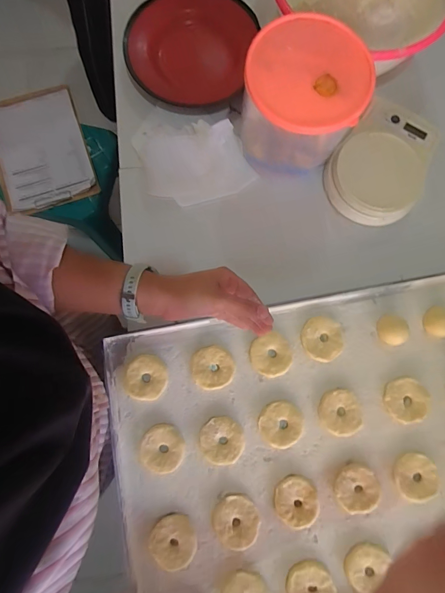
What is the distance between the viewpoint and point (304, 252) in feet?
1.75

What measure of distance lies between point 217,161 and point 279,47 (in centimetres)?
15.8

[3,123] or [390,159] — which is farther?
[3,123]

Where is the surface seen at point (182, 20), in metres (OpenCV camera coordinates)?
(-0.065, -0.446, 0.542)

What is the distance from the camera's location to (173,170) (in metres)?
0.49

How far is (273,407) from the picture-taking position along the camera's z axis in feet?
1.58

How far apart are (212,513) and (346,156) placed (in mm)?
525

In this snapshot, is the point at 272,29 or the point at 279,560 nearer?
the point at 272,29

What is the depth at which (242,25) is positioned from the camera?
1.772ft

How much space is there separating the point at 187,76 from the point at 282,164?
22.9 centimetres

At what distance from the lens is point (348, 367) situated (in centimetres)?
49.2

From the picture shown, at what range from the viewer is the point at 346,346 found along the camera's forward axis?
1.635 ft

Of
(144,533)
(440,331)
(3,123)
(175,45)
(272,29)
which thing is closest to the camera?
(272,29)

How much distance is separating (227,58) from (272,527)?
0.69 meters

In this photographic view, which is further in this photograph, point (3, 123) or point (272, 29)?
point (3, 123)

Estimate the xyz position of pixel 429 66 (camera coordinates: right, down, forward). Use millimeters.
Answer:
(316, -351, 520)

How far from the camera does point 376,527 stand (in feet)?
1.54

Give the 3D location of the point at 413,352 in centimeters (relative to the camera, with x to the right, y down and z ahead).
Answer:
(26.8, 7.8, 49.9)

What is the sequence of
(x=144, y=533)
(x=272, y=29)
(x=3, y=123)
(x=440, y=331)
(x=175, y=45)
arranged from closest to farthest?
(x=272, y=29) < (x=144, y=533) < (x=440, y=331) < (x=175, y=45) < (x=3, y=123)

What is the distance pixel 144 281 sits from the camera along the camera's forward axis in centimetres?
37.8

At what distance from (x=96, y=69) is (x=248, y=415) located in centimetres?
154.0

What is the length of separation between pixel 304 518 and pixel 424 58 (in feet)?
2.22

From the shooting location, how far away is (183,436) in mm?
473
